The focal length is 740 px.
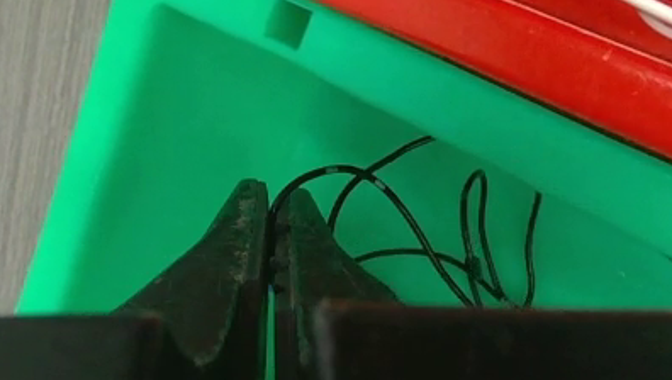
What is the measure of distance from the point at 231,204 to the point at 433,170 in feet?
0.23

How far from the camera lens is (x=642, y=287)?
168mm

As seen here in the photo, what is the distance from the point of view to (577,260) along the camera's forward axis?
17.3 cm

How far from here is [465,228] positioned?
0.595ft

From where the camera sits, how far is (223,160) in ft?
0.54

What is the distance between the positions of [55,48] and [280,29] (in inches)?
5.92

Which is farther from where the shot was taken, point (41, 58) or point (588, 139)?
point (41, 58)

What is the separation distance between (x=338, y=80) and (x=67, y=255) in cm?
6.5

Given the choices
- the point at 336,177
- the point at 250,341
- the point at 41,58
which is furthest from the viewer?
the point at 41,58

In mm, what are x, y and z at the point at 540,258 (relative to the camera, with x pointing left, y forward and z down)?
(-47, 176, 15)

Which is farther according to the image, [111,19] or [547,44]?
[111,19]

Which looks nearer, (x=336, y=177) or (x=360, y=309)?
(x=360, y=309)

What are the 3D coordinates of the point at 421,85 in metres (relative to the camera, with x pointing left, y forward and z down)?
(-0.012, 0.104, -0.015)

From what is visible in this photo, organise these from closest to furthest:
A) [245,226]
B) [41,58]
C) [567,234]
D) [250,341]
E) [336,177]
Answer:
[250,341]
[245,226]
[567,234]
[336,177]
[41,58]

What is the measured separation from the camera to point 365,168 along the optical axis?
191 mm

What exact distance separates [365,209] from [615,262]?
60mm

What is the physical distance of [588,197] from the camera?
0.320ft

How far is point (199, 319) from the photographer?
0.08m

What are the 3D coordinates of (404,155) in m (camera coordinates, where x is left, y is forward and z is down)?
(-0.017, 0.186, -0.009)

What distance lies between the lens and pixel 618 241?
6.62 inches

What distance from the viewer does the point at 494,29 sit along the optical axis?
0.322ft

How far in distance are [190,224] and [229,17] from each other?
0.212 feet

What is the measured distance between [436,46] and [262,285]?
0.04 m
